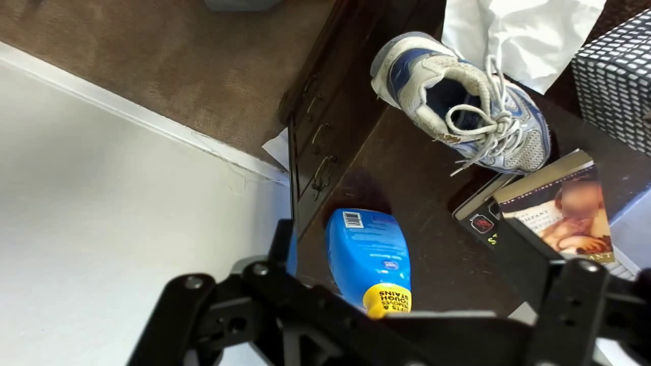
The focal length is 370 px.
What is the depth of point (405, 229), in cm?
60.6
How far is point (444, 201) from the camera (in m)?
0.582
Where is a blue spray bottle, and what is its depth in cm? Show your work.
Position in the image: (369, 253)
Edge pixels: (330, 267), (408, 255)
Size in the image = √((408 − 330)² + (267 − 255)²) = 79 px
True size ≈ 10.9 cm
Distance from the camera = focal length × true size ÷ size in the image = 370 × 10.9 ÷ 79 = 51.1 cm
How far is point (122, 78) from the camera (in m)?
1.186
